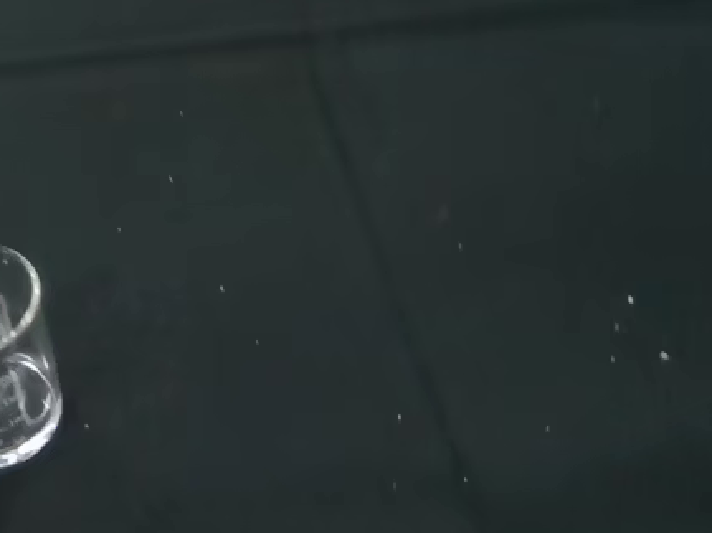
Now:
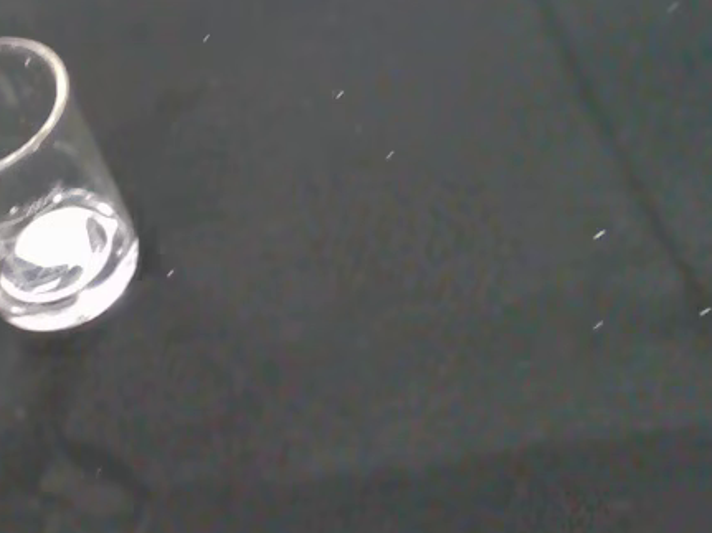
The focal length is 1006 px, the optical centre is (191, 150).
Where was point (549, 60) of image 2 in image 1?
[371, 277]
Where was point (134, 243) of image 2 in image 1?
[59, 400]
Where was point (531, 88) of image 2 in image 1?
[357, 298]
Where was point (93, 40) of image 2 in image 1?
[22, 221]
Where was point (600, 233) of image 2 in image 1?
[400, 416]
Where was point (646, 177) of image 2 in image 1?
[432, 376]
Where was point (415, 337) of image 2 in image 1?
[269, 488]
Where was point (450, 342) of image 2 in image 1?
[294, 493]
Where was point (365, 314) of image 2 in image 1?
[234, 468]
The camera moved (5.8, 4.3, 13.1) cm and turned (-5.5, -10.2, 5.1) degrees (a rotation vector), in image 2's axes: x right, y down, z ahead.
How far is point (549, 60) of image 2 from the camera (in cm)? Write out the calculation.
Match in image 1: (371, 277)
Lens distortion: small
With the camera's turn undone = (371, 277) rotated by (5.5, 10.2, -5.1) degrees = (569, 158)
Parallax in y = 158 − 60 = 98 px
Pixels from centre = 158 − 150 = 8 px
Depth = (focal length × move down − pixels from centre × move ahead) / parallax = (1006 × 4.3 − 8 × 13.1) / 98 = (4325.8 − 104.8) / 98 = 4221 / 98 = 43.1 cm
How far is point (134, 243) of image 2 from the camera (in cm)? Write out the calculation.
Match in image 1: (59, 400)
Lens distortion: small
With the camera's turn undone = (59, 400) rotated by (5.5, 10.2, -5.1) degrees = (257, 301)
Parallax in x = 257 − 134 = 123 px
Pixels from centre = 257 − 191 = 66 px
Depth = (focal length × move right − pixels from centre × move ahead) / parallax = (1006 × 5.8 − 66 × 13.1) / 123 = (5834.8 − 864.6) / 123 = 4970.2 / 123 = 40.4 cm
